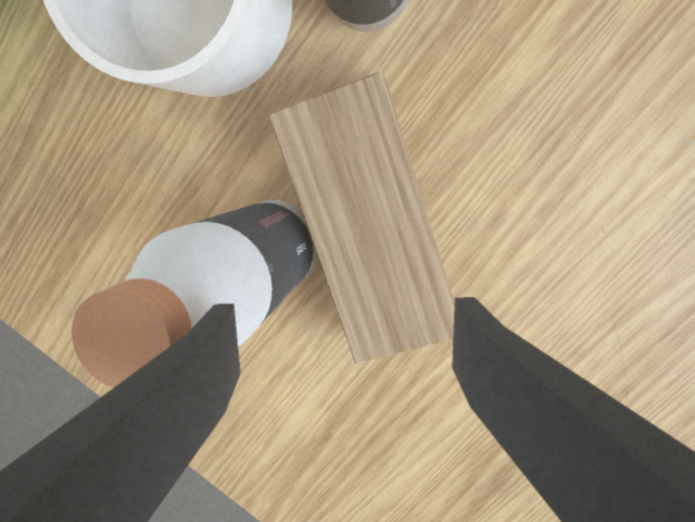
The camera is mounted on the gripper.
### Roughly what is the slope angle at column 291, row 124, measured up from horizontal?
0°.

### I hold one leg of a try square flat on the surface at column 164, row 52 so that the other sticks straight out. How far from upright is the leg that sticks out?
0°.

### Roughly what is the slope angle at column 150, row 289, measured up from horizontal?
90°.

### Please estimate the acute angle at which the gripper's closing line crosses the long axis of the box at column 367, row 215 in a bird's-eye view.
73°.

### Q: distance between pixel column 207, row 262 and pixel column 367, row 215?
9 cm.

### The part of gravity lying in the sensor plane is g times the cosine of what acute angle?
75°.

